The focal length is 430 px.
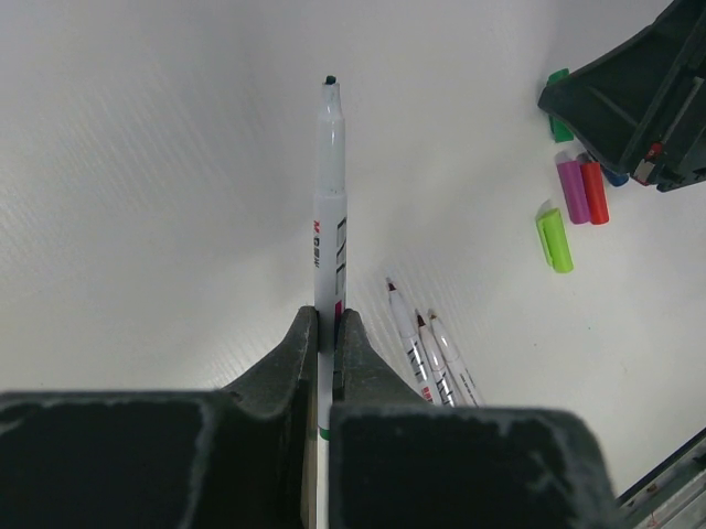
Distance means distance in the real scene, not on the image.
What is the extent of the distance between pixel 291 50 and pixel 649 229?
0.271m

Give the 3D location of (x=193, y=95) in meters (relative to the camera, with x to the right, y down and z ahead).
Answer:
(-0.076, -0.083, 0.206)

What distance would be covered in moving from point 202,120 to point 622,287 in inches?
11.58

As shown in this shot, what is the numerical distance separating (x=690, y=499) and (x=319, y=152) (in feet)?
1.429

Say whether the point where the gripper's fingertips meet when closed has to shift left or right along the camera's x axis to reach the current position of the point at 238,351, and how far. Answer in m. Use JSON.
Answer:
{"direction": "left", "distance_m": 0.061}

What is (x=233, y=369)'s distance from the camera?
0.228 metres

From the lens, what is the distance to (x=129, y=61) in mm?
196

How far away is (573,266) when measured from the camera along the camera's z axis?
0.914 ft

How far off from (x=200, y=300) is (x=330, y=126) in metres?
0.137

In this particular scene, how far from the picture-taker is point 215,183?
0.214 metres

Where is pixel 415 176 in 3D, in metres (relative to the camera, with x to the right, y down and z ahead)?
(0.036, -0.051, 0.246)

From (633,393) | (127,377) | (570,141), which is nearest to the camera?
(127,377)

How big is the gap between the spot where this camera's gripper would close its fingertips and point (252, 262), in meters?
0.094

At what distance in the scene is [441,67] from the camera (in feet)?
0.794

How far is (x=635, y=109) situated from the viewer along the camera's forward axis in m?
0.207

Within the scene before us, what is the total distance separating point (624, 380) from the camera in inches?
12.46

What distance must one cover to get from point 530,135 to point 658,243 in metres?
0.136

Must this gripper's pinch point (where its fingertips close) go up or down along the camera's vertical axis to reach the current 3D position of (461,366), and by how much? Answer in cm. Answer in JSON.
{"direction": "down", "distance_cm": 4.2}

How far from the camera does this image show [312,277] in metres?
0.235

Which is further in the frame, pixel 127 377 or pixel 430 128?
pixel 430 128

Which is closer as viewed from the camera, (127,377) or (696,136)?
(696,136)

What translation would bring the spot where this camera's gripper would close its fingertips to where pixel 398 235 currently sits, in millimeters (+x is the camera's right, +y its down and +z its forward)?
(26, -37, 98)

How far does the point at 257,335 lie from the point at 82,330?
83 mm

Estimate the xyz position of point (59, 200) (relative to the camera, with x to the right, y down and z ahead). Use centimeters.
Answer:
(-13.3, -3.1, 19.5)

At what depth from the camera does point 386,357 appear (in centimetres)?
25.5

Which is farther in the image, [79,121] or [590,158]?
[590,158]

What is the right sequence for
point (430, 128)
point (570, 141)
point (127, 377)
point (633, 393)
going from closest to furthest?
point (127, 377)
point (430, 128)
point (570, 141)
point (633, 393)
